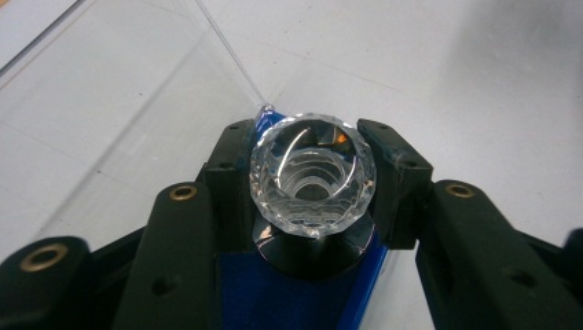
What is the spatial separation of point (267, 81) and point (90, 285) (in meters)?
0.148

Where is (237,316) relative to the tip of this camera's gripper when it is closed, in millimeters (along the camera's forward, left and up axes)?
(13, 27, -66)

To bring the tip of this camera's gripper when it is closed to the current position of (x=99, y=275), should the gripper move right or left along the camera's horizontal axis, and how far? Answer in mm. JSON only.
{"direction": "left", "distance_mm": 48}

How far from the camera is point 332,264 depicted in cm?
10.3

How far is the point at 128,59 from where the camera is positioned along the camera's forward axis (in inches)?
7.67

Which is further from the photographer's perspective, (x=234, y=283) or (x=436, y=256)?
(x=234, y=283)

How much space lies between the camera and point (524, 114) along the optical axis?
0.557 ft

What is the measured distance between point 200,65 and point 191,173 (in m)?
0.075

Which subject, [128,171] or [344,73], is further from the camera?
[344,73]

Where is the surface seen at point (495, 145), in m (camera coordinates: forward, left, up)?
(0.163, -0.112, 0.011)

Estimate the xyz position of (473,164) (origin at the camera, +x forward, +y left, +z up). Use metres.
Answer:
(0.159, -0.098, 0.001)

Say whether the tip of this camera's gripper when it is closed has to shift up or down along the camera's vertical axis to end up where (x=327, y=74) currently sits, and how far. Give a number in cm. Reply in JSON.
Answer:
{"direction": "up", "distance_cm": 5.2}

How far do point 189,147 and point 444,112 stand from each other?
148mm

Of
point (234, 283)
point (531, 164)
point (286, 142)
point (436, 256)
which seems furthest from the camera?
point (531, 164)

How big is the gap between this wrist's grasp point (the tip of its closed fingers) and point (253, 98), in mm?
85

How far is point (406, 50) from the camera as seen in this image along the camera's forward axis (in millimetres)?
191

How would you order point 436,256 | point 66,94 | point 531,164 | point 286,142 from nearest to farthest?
1. point 436,256
2. point 286,142
3. point 531,164
4. point 66,94

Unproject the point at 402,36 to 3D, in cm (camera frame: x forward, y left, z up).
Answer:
(19.6, -7.3, 8.5)

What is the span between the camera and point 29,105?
0.601 ft

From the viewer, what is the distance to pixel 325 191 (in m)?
0.099

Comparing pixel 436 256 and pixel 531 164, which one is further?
pixel 531 164

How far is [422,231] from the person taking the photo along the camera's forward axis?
0.082m

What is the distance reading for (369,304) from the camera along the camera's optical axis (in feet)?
0.441

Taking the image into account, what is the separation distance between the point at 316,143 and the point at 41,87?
193 mm

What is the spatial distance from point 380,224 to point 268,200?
0.036 m

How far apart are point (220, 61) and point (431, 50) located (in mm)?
135

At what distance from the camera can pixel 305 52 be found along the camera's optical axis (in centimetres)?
19.2
